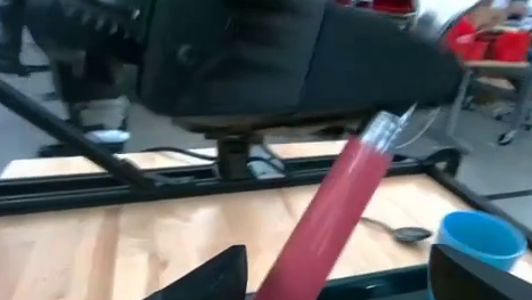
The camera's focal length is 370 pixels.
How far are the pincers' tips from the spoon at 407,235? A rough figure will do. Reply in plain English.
0.42 m from the fingertips.
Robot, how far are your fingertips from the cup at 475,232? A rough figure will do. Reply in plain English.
Close to 0.32 m.
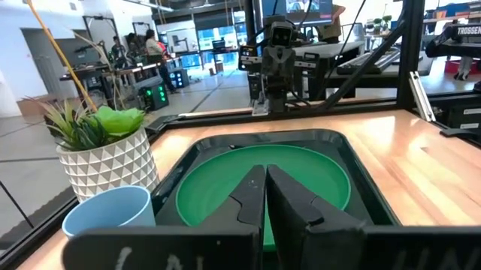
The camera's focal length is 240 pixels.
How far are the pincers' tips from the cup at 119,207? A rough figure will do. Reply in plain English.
0.23 m from the fingertips.
